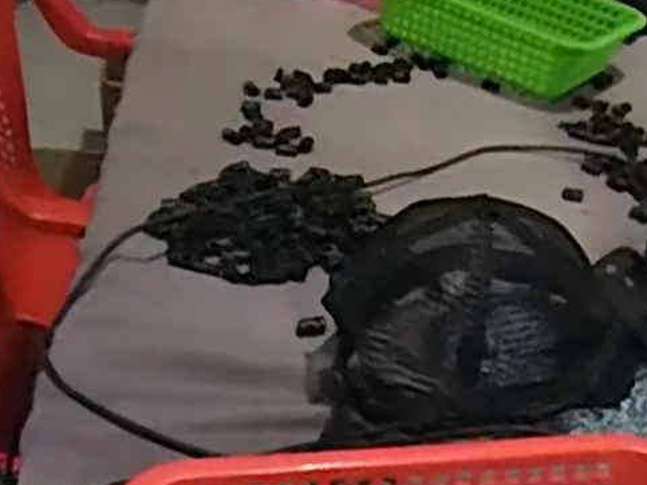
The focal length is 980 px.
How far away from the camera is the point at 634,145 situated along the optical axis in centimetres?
101.3

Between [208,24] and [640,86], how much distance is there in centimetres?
51.3

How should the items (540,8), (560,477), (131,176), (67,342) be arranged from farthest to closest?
(540,8) → (131,176) → (67,342) → (560,477)

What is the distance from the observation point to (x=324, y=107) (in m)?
1.00

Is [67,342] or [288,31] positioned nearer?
[67,342]

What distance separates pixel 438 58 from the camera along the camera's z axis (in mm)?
1125

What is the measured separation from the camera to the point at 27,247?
2.944 ft

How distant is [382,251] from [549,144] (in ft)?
1.40

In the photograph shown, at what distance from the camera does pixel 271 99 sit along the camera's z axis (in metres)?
0.99

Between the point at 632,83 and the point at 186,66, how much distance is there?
0.54 metres

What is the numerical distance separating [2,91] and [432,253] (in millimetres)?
610

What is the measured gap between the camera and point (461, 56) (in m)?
1.11

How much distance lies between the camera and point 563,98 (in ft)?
3.59

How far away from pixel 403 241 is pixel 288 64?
1.546ft

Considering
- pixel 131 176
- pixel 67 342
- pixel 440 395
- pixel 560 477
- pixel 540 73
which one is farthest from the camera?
pixel 540 73

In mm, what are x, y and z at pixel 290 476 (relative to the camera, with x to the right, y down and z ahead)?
(-16, 114, 477)

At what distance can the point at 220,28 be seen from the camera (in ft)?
3.49

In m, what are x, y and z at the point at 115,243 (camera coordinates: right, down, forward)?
(-0.151, 0.001, 0.716)

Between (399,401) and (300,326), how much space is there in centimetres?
12.3

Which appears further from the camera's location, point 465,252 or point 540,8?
point 540,8

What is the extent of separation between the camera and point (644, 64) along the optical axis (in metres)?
1.24

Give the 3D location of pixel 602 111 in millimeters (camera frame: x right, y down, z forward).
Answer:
(305, -143, 1077)

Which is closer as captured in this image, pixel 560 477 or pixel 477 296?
pixel 560 477
